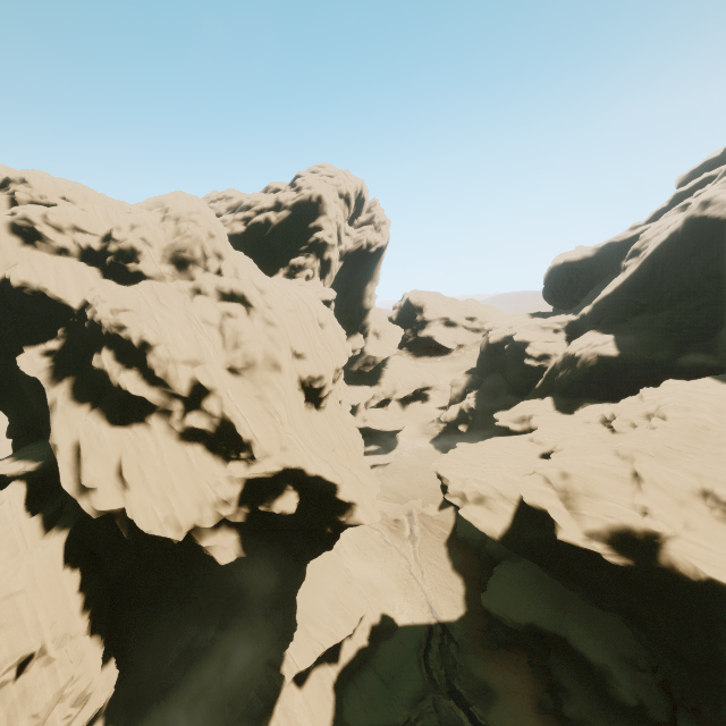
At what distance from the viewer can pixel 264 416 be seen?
1127 inches

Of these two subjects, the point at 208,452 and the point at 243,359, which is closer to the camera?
the point at 208,452

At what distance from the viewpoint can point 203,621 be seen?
2452 centimetres

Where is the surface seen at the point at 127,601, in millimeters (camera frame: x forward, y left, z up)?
(23797, 15431, -15654)

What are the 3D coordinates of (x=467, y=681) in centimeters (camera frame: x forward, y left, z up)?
(3303, -955, -2895)

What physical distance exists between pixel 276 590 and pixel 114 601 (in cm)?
1038

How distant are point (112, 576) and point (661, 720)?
37.5m

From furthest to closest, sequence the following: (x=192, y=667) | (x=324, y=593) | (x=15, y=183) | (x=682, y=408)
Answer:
(x=15, y=183)
(x=324, y=593)
(x=682, y=408)
(x=192, y=667)

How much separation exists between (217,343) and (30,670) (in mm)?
22180

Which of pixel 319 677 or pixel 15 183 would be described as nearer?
pixel 319 677

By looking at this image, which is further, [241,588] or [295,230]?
[295,230]

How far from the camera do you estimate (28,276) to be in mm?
31609

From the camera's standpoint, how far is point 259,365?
31078mm

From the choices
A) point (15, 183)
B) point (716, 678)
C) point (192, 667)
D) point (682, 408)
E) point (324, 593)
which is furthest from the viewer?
point (15, 183)

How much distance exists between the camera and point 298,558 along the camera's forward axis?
27.0 metres

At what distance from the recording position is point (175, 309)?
33.0 meters

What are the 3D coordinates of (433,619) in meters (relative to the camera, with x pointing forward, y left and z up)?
(38.97, -7.61, -27.58)

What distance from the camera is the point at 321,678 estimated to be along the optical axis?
31797 mm

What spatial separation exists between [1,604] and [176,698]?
12824 millimetres

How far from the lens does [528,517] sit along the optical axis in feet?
95.6

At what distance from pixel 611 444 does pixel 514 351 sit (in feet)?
103

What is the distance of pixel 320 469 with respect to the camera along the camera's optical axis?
25.7 metres

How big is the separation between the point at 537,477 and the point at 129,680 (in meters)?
31.0
